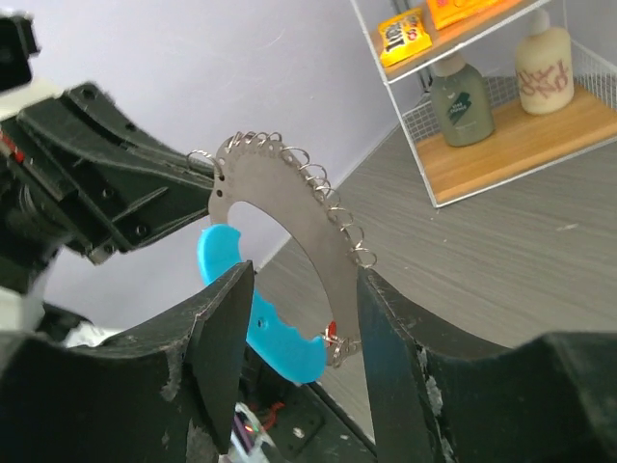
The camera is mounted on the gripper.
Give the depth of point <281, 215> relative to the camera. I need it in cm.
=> ~23.8 cm
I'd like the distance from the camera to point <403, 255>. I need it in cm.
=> ~60.3 cm
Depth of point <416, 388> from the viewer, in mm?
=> ~69 mm
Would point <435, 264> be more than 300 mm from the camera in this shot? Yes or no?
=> yes
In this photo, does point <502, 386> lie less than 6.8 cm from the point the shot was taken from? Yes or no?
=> yes
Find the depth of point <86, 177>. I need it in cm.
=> ~22.2 cm
